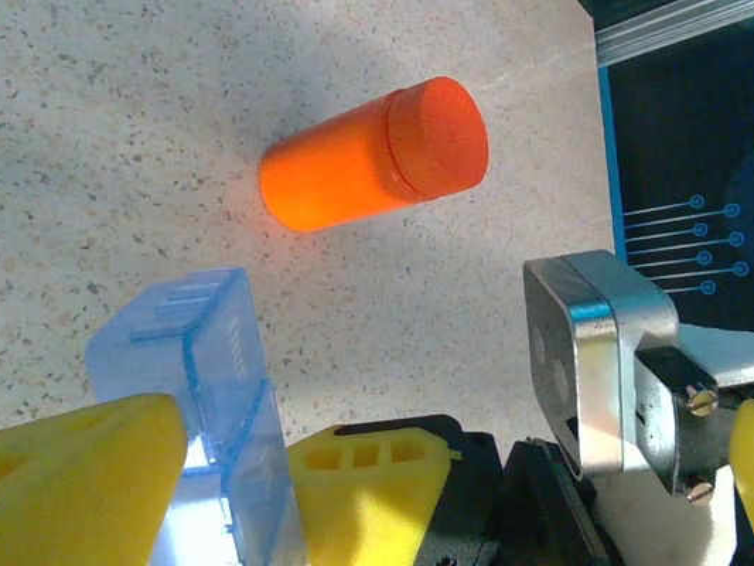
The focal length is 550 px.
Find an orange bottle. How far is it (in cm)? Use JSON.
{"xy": [374, 160], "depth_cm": 23.6}
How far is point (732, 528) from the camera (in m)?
0.108
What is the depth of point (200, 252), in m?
0.252
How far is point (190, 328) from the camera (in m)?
0.095
